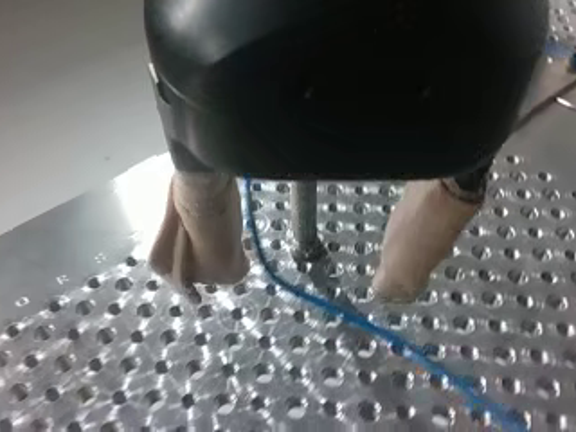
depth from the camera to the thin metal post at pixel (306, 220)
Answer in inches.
About 10.0 inches
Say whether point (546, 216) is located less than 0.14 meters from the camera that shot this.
No
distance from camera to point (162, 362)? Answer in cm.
About 22.9 centimeters
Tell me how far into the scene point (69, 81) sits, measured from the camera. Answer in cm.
About 38.9 centimeters
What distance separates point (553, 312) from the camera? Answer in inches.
About 9.5 inches
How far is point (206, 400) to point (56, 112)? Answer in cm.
About 23.6 centimeters
